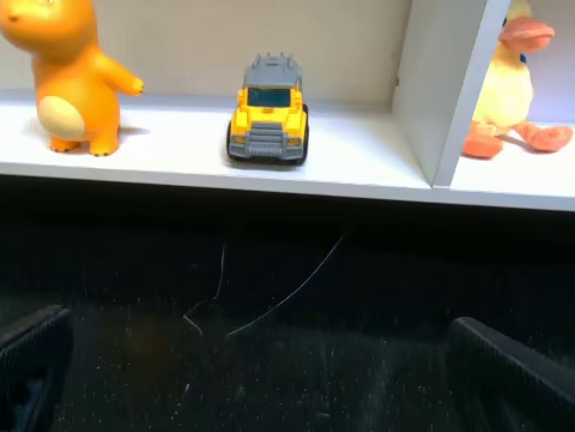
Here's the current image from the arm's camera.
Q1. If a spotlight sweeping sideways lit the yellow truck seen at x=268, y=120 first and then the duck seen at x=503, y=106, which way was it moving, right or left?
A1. right

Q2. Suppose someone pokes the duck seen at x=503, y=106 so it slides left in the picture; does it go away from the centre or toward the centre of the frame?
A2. toward the centre

